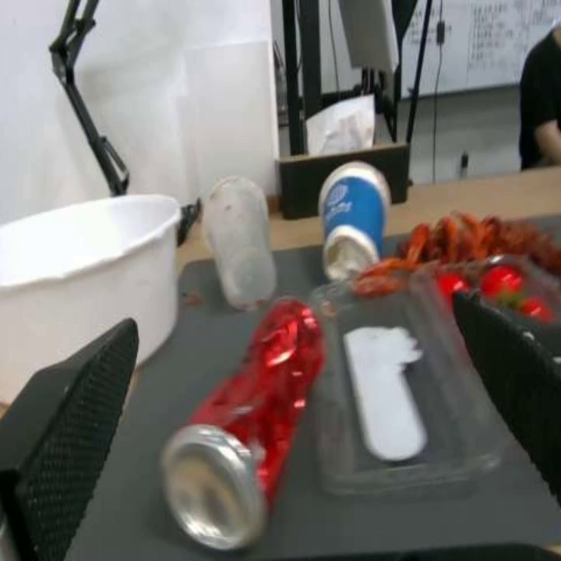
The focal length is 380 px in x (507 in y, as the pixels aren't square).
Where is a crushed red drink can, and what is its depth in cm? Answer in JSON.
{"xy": [223, 462], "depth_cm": 18.6}
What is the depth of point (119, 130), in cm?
73.9
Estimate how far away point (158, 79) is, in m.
0.714
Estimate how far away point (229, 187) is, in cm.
48.1
